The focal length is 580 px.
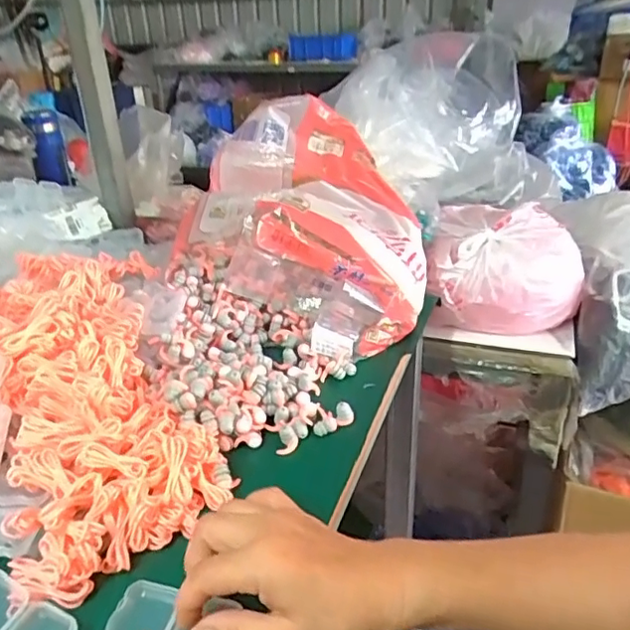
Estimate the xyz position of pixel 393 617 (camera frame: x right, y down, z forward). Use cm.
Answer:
(4.2, 15.9, 30.5)

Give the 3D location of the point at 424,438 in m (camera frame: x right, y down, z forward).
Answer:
(0.243, 0.274, 1.279)

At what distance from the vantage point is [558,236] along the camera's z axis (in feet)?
2.467

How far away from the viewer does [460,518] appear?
48.19 inches

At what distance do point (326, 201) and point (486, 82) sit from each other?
0.530 metres

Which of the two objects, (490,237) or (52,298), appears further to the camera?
(490,237)

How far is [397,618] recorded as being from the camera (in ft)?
1.000

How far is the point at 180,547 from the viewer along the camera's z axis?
40.1 cm

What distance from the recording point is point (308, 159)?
2.288 ft

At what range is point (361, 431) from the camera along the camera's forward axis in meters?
0.516

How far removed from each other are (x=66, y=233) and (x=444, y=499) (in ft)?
3.002

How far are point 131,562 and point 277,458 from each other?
0.144m

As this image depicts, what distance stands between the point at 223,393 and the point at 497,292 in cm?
39.3

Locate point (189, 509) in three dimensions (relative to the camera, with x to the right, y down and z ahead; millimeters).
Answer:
(-90, 140, 415)

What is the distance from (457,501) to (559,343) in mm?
604

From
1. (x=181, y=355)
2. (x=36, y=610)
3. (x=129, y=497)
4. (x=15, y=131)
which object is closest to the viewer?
(x=36, y=610)

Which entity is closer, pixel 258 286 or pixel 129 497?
pixel 129 497

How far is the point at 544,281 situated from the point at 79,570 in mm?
590

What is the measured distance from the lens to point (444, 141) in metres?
1.006

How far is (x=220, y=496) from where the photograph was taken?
0.421 metres

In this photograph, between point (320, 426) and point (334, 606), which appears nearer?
point (334, 606)

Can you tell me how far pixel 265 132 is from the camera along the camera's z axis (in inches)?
26.94

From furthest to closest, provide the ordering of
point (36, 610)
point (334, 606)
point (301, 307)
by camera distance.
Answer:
point (301, 307) → point (36, 610) → point (334, 606)
